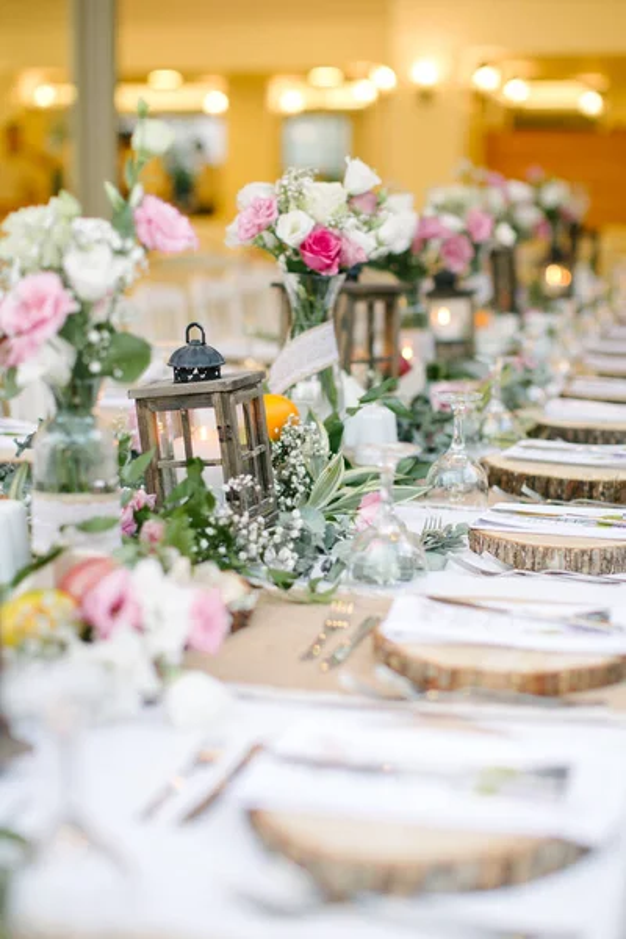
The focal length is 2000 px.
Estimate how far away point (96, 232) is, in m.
2.10
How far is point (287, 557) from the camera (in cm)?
240.9
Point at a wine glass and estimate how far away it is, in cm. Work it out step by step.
Pixel: (385, 528)
Endpoints: (384, 443), (385, 586)
Apparent size = sqrt((385 - 384)**2 + (586 - 443)**2) = 143 px
True size ~ 16.9 cm
Depth = focal length * true size / apparent size = 2000 * 16.9 / 143 = 236.4 cm
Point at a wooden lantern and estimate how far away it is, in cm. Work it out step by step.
Pixel: (207, 426)
Endpoints: (169, 360), (266, 517)
Apparent size = sqrt((266 - 169)**2 + (517 - 360)**2) = 185 px
True size ~ 22.7 cm
Depth = focal length * true size / apparent size = 2000 * 22.7 / 185 = 245.4 cm
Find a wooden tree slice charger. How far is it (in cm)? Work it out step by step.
Pixel: (406, 855)
Endpoints: (262, 839), (578, 858)
Apparent size = sqrt((578 - 262)**2 + (858 - 839)**2) = 317 px
True size ~ 27.0 cm
Depth = focal length * true size / apparent size = 2000 * 27.0 / 317 = 170.3 cm
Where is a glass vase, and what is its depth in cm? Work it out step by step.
Pixel: (74, 473)
Endpoints: (72, 545), (75, 379)
Apparent size = sqrt((75 - 72)**2 + (545 - 379)**2) = 166 px
True size ~ 18.0 cm
Depth = focal length * true size / apparent size = 2000 * 18.0 / 166 = 216.9 cm
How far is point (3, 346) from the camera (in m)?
2.11
